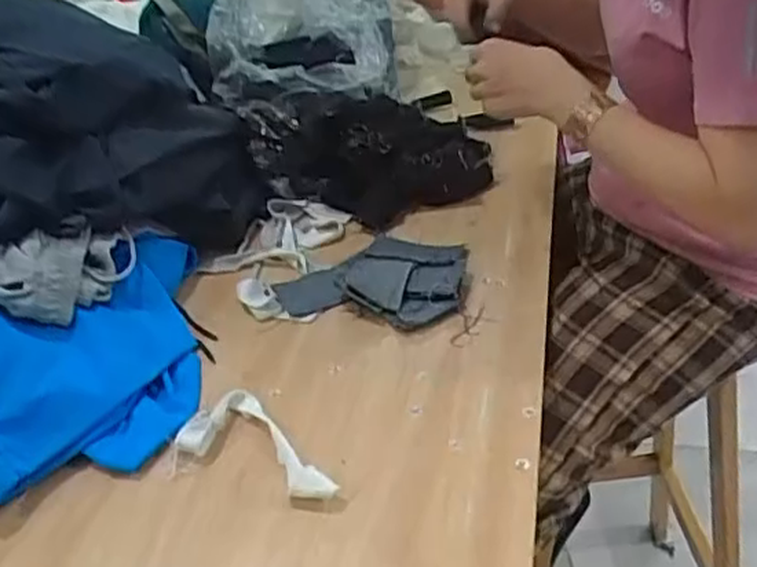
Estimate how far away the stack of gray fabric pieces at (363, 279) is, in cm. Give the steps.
Opposite edges: (273, 284), (461, 304)
Real size ~ 21.2 cm
Size in pixels = sqrt((461 - 273)**2 + (304 - 284)**2) = 189 px
Focal length ~ 780 px
Depth = focal length * real size / size in pixels = 780 * 21.2 / 189 = 87.5 cm
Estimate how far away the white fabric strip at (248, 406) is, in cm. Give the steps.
Opposite edges: (180, 428), (339, 490)
Real size ~ 14.5 cm
Size in pixels = sqrt((339 - 180)**2 + (490 - 428)**2) = 171 px
Depth = focal length * real size / size in pixels = 780 * 14.5 / 171 = 66.1 cm
